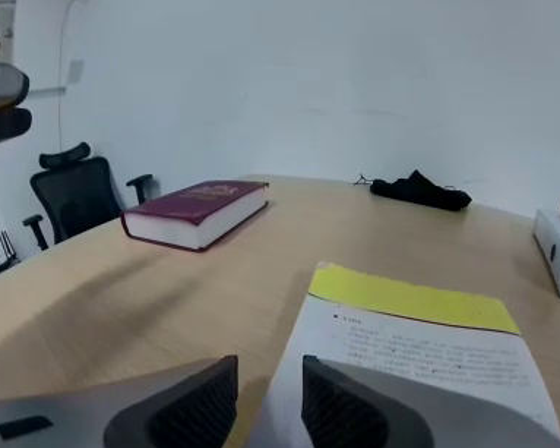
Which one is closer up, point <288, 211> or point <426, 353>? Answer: point <426, 353>
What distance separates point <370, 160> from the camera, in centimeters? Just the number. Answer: 63.5
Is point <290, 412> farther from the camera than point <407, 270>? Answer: No
